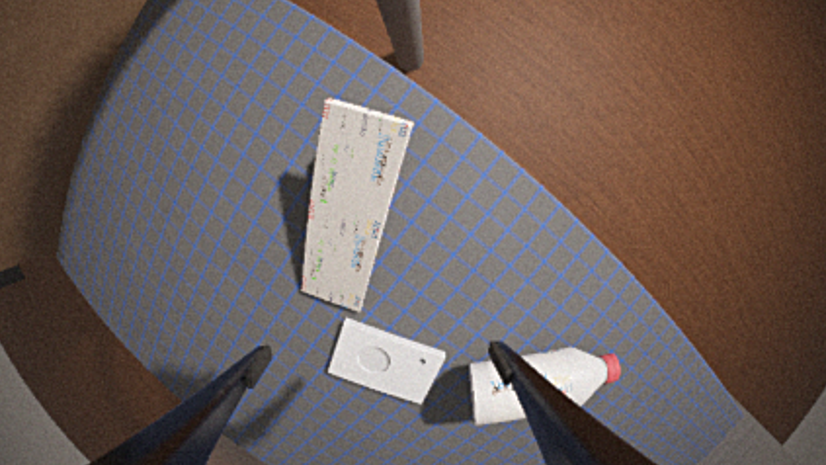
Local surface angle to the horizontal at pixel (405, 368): 0 deg
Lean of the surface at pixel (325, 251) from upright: 67 deg
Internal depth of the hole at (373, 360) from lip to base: 0.4 cm
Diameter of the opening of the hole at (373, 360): 3.3 cm
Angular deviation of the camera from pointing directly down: 13 deg
